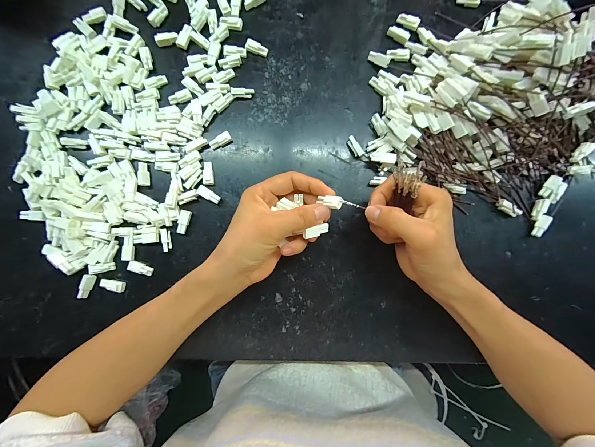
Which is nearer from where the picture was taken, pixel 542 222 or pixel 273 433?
pixel 273 433

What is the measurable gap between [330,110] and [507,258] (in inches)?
10.28

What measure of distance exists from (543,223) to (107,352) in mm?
461

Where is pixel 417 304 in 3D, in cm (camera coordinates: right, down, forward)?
(13.3, 8.9, 29.7)

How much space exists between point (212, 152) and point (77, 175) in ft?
0.476

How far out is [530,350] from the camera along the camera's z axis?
24.6 centimetres

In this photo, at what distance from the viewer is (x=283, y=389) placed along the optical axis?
309 mm

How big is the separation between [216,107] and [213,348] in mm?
264

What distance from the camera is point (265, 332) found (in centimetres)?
29.4

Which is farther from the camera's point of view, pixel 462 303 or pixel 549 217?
pixel 549 217

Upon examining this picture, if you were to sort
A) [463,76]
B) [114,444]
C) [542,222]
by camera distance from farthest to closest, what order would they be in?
[542,222]
[463,76]
[114,444]

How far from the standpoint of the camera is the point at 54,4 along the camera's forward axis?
11.97 inches

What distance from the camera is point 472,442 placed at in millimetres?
498

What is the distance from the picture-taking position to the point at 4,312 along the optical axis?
291mm

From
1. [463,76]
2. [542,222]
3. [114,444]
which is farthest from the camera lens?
[542,222]

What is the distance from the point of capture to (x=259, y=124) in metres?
0.305

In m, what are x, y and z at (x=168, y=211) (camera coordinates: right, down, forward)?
(-0.139, -0.013, 0.290)

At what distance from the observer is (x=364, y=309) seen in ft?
0.972

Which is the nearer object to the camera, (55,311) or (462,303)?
(462,303)

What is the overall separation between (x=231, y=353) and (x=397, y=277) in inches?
7.90

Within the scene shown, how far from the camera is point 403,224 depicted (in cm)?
21.6

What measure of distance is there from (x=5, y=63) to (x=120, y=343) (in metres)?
0.346

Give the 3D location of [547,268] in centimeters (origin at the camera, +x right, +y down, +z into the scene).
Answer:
(28.2, 5.1, 30.3)
